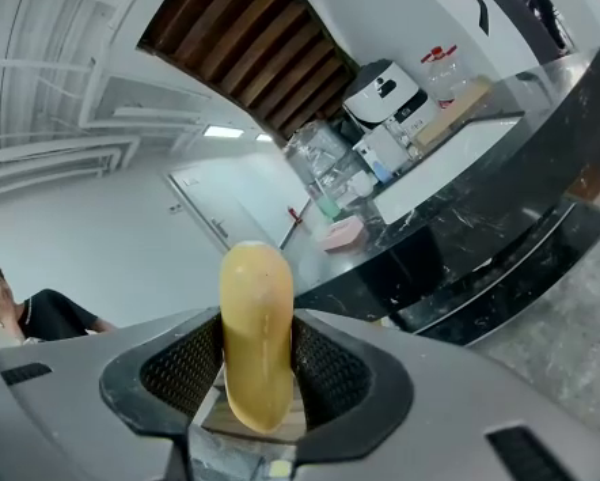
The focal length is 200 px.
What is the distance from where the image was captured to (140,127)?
1579 mm

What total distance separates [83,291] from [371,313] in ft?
6.102

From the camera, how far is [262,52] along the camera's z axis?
142.8 centimetres

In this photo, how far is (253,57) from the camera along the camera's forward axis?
1452 mm

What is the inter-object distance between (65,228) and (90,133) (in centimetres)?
91.9

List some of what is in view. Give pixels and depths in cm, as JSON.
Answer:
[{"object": "dish", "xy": [344, 234], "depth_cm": 51.8}]

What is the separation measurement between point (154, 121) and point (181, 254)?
1.501m

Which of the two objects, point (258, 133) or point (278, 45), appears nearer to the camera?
point (278, 45)

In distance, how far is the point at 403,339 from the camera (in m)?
0.081

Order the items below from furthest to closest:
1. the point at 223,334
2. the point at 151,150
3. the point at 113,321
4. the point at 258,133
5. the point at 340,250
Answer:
the point at 258,133, the point at 151,150, the point at 113,321, the point at 340,250, the point at 223,334

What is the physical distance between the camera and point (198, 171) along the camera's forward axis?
2.728m

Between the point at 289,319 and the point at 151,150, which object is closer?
the point at 289,319

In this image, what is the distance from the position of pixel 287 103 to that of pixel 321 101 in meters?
0.467

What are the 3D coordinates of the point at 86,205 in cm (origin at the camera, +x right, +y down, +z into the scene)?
(-191.1, -24.4, 122.7)

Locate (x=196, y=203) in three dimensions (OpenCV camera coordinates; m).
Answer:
(-1.342, -0.465, 2.406)

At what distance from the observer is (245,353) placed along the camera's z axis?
9.1 centimetres

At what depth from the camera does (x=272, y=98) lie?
1.996 metres

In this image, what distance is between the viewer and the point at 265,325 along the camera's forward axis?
9.0 cm
